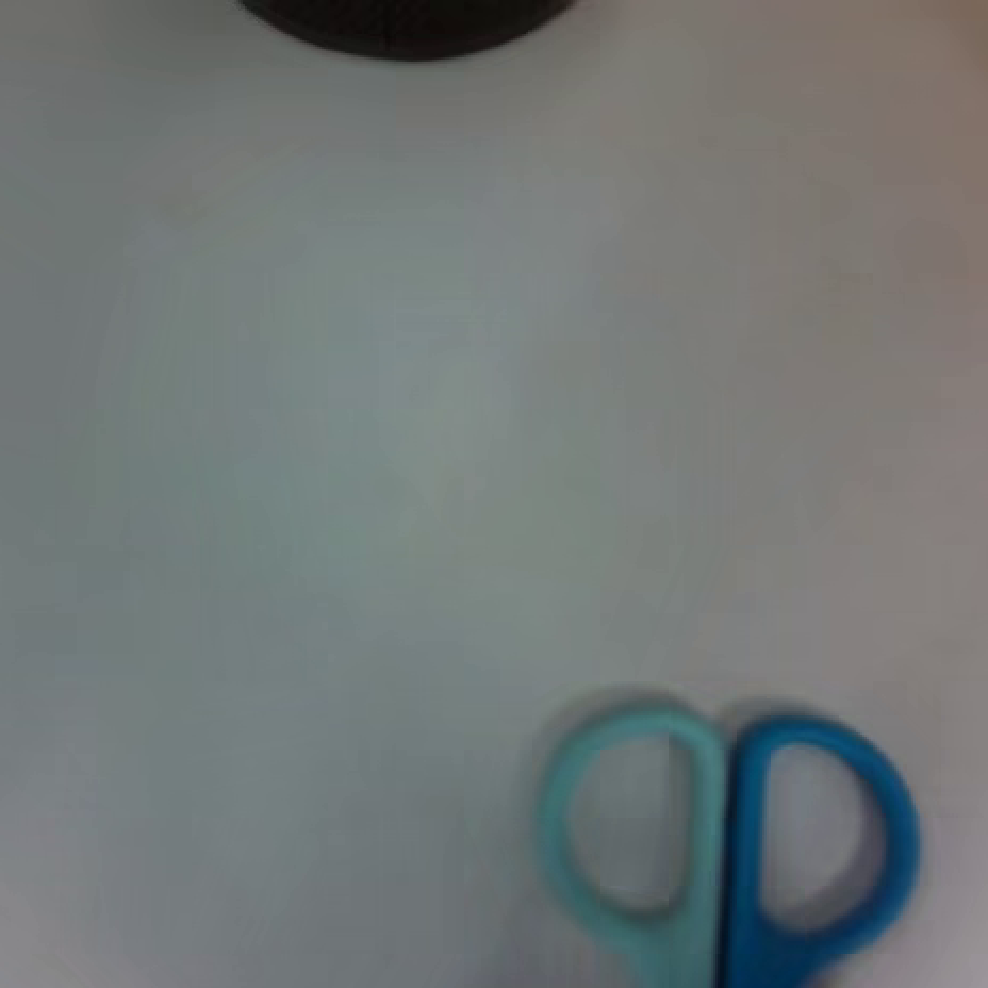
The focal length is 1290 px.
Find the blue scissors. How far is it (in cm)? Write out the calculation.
Location: (707, 959)
Opposite edges: (541, 863), (916, 863)
Size in pixels = 916 - 541 = 375 px
Real size ~ 5.2 cm
Depth = focal length * real size / size in pixels = 1290 * 5.2 / 375 = 17.9 cm
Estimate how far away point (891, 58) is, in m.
0.19
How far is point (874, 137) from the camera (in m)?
0.19
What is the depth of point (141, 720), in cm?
19.5
